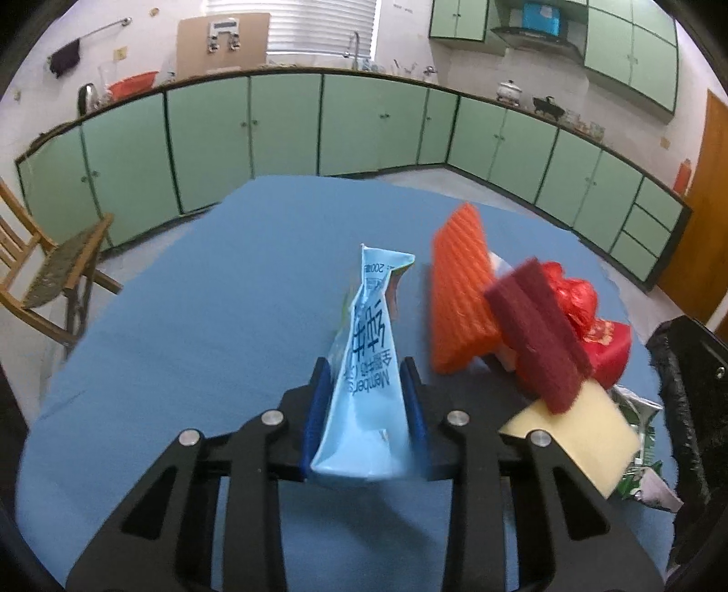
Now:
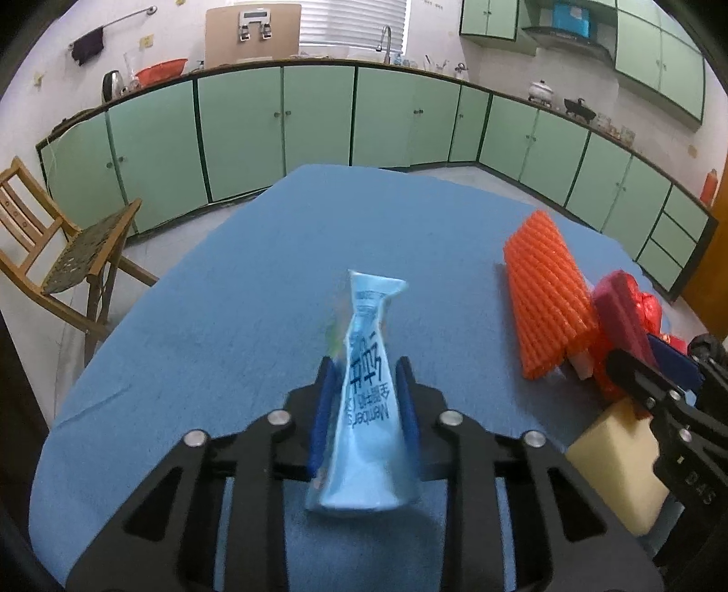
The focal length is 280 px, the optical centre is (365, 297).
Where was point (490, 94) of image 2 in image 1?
[458, 95]
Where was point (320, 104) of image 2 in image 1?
[286, 112]
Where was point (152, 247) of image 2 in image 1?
[126, 261]
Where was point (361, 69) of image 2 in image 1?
[327, 76]
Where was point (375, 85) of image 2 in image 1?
[341, 92]
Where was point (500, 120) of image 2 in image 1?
[468, 121]
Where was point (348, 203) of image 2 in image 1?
[290, 213]
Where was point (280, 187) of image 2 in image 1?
[231, 200]
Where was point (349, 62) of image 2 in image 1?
[315, 70]
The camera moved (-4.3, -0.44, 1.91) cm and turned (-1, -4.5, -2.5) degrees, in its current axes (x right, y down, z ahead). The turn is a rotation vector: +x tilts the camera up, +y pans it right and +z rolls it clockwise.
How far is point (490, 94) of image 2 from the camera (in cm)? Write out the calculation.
In image 1: (458, 95)
Lens distortion: too large to triangulate
Estimated depth: about 177.7 cm
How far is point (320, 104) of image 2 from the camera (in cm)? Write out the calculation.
In image 1: (286, 112)
Lens distortion: too large to triangulate
Estimated depth: about 125.5 cm
